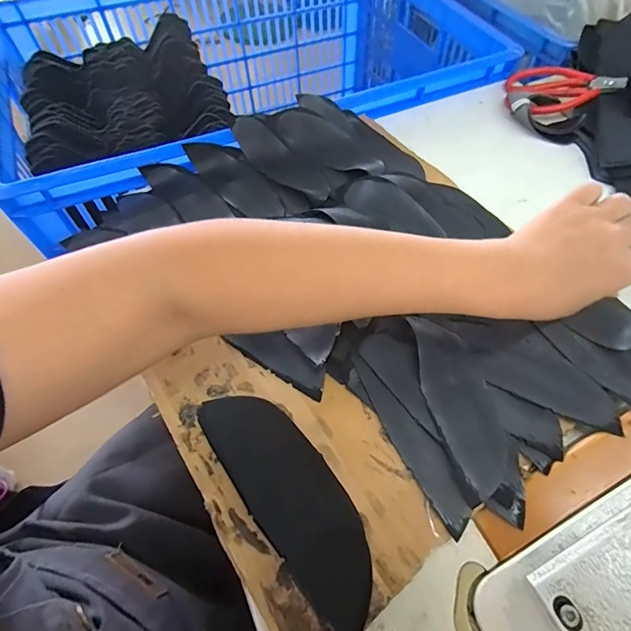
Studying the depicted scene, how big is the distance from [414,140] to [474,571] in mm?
442

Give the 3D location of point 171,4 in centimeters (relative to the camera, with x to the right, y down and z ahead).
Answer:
(-25.0, -54.4, 72.0)

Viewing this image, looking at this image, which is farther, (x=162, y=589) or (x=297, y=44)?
(x=297, y=44)

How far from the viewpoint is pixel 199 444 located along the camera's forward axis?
0.316 metres

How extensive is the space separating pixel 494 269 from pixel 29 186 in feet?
1.402

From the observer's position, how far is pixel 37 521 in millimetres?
445

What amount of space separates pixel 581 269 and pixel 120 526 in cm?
45.3

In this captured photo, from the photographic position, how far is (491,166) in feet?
1.520

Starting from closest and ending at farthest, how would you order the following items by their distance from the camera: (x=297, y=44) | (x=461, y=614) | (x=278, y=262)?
(x=278, y=262) < (x=461, y=614) < (x=297, y=44)

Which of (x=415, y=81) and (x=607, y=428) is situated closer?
(x=607, y=428)

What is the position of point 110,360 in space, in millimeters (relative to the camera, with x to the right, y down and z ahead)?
(-102, 22, 220)

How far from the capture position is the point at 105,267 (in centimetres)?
21.9

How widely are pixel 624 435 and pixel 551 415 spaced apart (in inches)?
1.85

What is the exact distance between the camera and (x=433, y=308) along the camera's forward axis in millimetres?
264

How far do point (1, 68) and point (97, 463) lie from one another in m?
0.538

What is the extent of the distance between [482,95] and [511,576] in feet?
1.795

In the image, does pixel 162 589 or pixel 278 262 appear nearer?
pixel 278 262

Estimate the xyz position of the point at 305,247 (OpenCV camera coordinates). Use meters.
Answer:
(-0.005, -0.040, 0.243)

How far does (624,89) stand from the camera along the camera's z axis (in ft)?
1.564

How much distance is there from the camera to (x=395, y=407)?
0.320 meters

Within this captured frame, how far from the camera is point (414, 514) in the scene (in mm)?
284

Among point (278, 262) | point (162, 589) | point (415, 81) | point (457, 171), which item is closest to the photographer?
point (278, 262)

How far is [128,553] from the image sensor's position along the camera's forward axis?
41.2 centimetres
